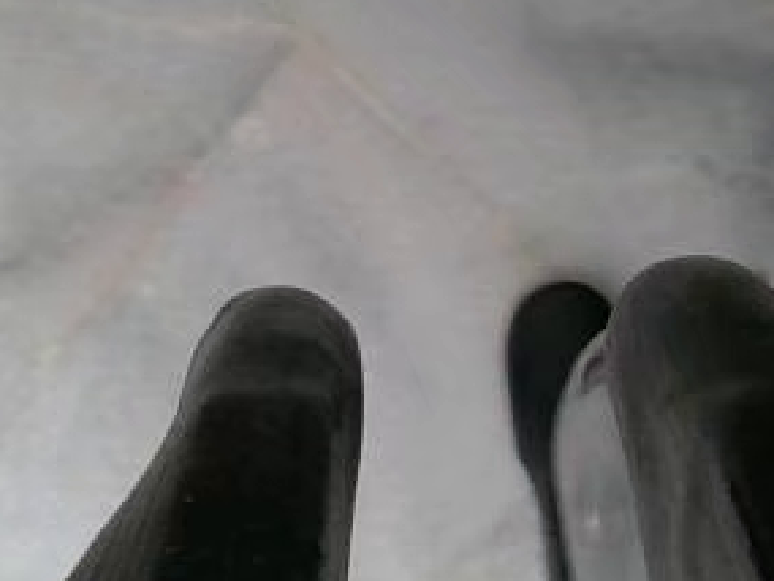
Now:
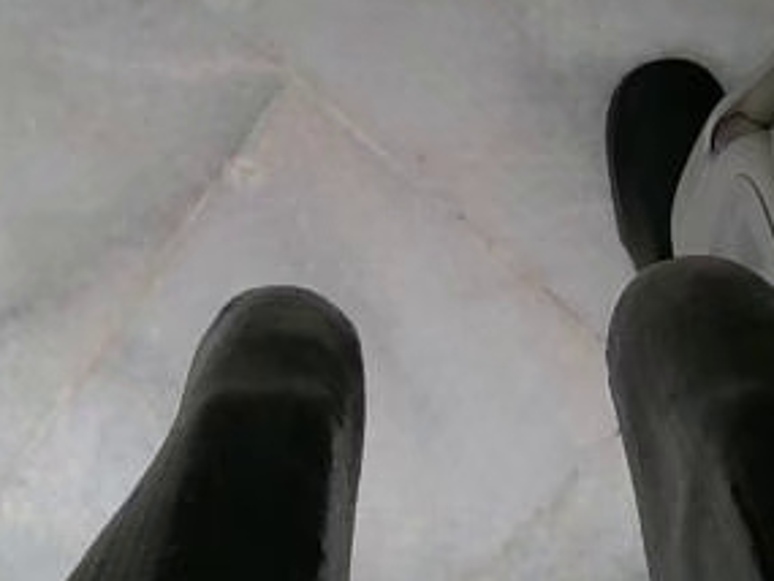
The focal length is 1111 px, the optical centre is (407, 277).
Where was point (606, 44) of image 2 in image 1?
[611, 17]
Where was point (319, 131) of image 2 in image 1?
[326, 92]
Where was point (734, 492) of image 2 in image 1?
on the gripper
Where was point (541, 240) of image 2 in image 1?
[543, 208]
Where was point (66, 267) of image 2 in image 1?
[63, 221]
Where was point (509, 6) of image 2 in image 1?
out of view
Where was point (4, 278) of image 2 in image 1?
out of view
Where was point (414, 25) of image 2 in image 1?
out of view
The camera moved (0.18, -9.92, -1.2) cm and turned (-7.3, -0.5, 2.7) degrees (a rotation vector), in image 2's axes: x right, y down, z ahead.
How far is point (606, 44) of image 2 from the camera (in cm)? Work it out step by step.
Match in image 1: (611, 17)
Lens distortion: small
Without the rotation = (611, 17) rotated by (7.3, 0.5, -2.7) degrees = (613, -148)
Disparity in y = -148 - 44 = -192 px
Pixels from centre = -148 - 277 = -425 px
Depth = (focal length * move down - pixels from centre * move ahead) / disparity = (1111 * (-9.92) - (-425) * (-1.2)) / (-192) = (-11021.12 - 510) / (-192) = -11531.12 / (-192) = 60.1 cm
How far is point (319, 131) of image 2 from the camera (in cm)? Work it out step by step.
Match in image 1: (326, 92)
Lens distortion: small
Without the rotation = (326, 92) rotated by (7.3, 0.5, -2.7) degrees = (321, -53)
Disparity in y = -53 - 131 = -184 px
Pixels from centre = -53 - 277 = -330 px
Depth = (focal length * move down - pixels from centre * move ahead) / disparity = (1111 * (-9.92) - (-330) * (-1.2)) / (-184) = (-11021.12 - 396) / (-184) = -11417.12 / (-184) = 62.0 cm
